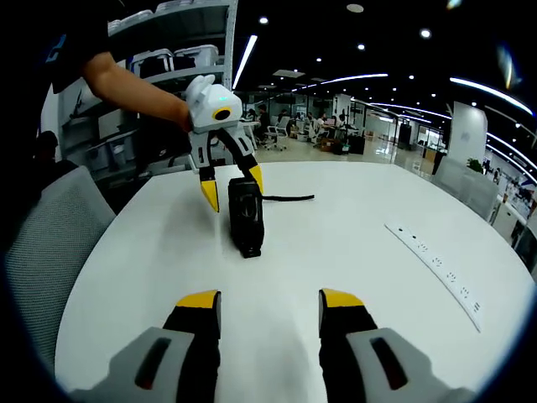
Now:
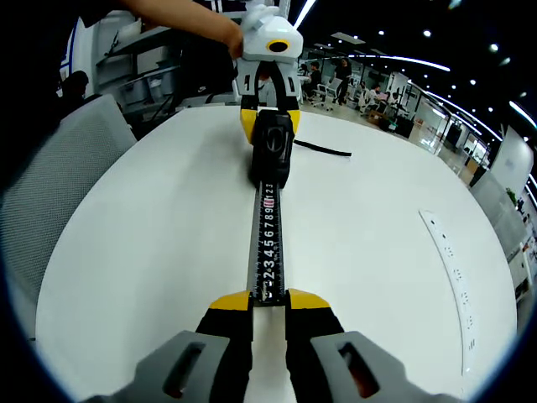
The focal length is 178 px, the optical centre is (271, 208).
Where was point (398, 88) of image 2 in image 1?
[343, 109]
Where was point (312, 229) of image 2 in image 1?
[298, 271]
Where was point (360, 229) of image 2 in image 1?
[338, 258]
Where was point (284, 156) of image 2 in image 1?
[257, 218]
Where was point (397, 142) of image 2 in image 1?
[353, 166]
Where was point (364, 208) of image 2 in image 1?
[337, 240]
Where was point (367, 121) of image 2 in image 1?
[320, 150]
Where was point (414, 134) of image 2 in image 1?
[367, 148]
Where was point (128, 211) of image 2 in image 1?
[129, 286]
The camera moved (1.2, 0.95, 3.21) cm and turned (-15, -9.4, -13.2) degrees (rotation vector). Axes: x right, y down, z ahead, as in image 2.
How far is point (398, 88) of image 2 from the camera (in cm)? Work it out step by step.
In image 1: (343, 109)
Lens distortion: too large to triangulate
Estimated depth ~ 333.8 cm
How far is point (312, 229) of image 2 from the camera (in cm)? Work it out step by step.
In image 1: (298, 271)
Lens distortion: small
Without the rotation = (298, 271) rotated by (15, 9.4, 13.2) degrees = (317, 231)
Parallax in x = 317 - 312 = 5 px, too small to triangulate
Estimated depth ~ 18.4 cm
